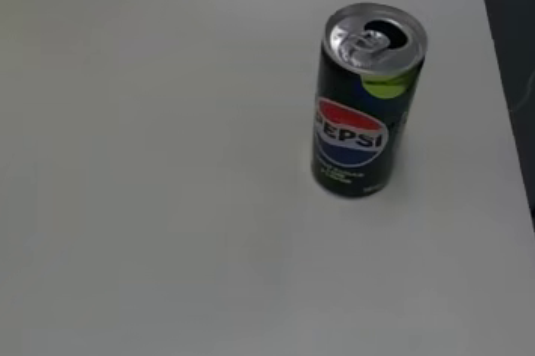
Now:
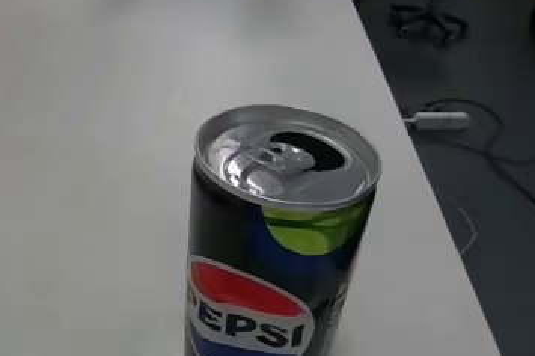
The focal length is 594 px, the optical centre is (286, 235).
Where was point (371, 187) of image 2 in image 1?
[421, 58]
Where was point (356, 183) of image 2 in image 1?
[413, 55]
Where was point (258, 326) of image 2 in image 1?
[357, 135]
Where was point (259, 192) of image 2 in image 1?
[358, 65]
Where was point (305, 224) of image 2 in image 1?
[382, 82]
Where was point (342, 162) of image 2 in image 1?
[406, 40]
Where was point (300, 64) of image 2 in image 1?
out of view
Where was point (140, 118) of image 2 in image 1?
out of view
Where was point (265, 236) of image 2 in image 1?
[361, 88]
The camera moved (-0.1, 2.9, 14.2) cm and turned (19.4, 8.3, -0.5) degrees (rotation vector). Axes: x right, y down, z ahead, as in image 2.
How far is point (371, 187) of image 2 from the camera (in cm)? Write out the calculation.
Match in image 1: (421, 58)
Lens distortion: small
Corrected for the turn = (421, 58) rotated by (-19.4, -8.3, 0.5) degrees = (329, 267)
Shift in y = 267 - 187 = 80 px
Pixels from centre = 267 - 235 = 32 px
Depth = (focal length · move down - pixels from centre · move ahead) / shift = (594 · 2.9 - 32 · 14.2) / 80 = (1722.6 - 454.4) / 80 = 1268.2 / 80 = 15.9 cm
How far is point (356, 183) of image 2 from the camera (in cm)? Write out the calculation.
Match in image 1: (413, 55)
Lens distortion: small
Corrected for the turn = (413, 55) rotated by (-19.4, -8.3, 0.5) degrees = (322, 264)
Shift in y = 264 - 183 = 81 px
Pixels from centre = 264 - 235 = 29 px
Depth = (focal length · move down - pixels from centre · move ahead) / shift = (594 · 2.9 - 29 · 14.2) / 81 = (1722.6 - 411.8) / 81 = 1310.8 / 81 = 16.2 cm
